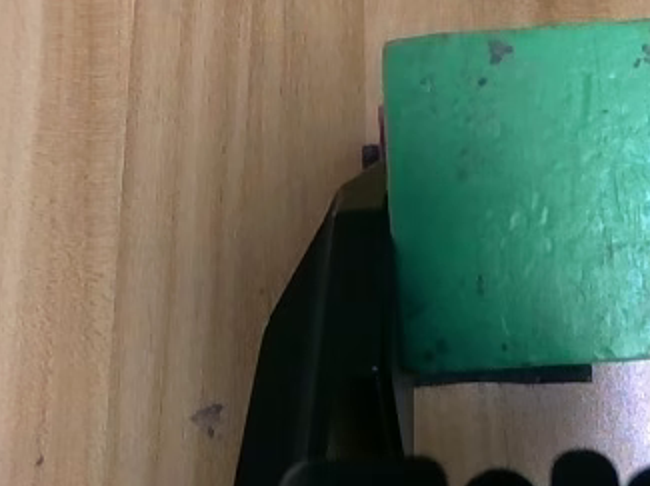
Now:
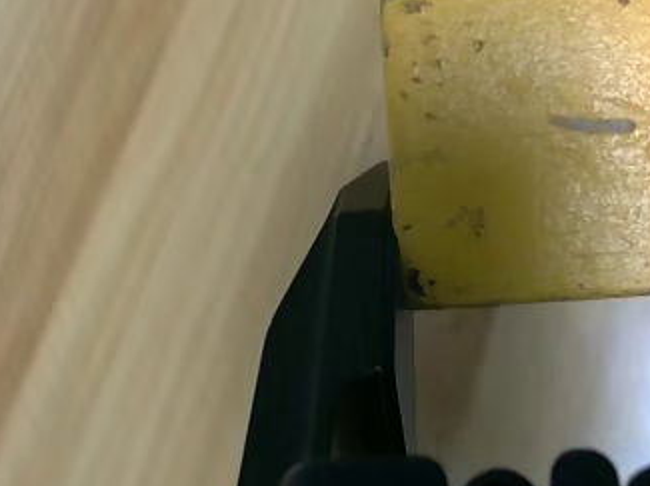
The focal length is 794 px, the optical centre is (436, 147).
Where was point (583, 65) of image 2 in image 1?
moved
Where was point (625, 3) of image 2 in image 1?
moved
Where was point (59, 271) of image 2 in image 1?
out of view
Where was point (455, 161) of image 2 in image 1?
moved
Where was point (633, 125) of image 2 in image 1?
moved
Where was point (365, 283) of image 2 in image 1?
on the gripper
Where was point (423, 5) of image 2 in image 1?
moved
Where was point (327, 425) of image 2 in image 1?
on the gripper
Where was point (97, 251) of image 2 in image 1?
out of view
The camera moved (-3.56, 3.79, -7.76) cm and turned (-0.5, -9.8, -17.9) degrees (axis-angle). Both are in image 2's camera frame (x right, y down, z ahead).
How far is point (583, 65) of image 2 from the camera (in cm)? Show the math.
In image 1: it moved, so can't triangulate
Estimated depth ≈ 10.4 cm
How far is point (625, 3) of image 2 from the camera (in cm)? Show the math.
In image 1: it moved, so can't triangulate
Estimated depth ≈ 10.4 cm
